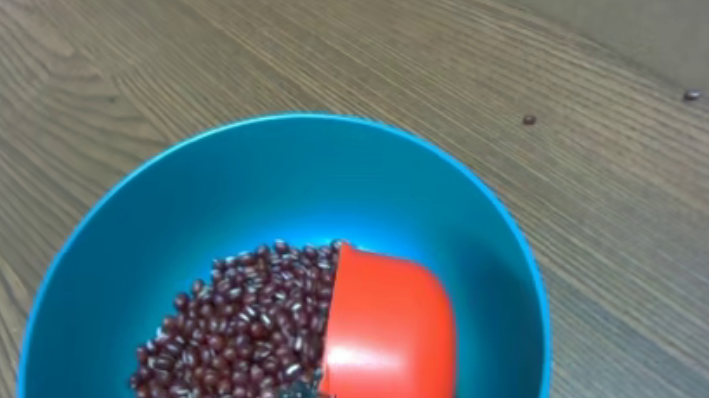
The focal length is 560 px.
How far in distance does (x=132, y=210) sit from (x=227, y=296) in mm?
55

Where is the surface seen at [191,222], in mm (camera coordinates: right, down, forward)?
(-69, 10, 236)

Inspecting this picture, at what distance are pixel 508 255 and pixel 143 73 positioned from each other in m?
0.313

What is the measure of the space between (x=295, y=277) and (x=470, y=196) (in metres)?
0.088

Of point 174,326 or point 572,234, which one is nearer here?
point 174,326

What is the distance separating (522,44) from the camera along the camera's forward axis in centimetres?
39.2

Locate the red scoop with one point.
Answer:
(389, 360)

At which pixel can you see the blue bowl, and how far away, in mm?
(87, 319), 199 mm

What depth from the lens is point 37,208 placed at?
1.099 ft

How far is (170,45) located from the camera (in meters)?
0.416

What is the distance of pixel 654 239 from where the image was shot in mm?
299

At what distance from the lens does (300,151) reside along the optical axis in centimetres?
23.0

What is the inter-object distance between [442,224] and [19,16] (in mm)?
416

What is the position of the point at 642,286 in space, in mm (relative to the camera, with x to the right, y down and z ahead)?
(143, 44, 285)

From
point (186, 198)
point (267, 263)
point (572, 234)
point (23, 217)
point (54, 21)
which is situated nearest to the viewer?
point (186, 198)

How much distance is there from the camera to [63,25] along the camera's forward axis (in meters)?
0.440

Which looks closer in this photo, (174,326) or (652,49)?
(174,326)

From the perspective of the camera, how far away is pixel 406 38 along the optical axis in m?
0.402

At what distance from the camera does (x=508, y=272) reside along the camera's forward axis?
0.615ft
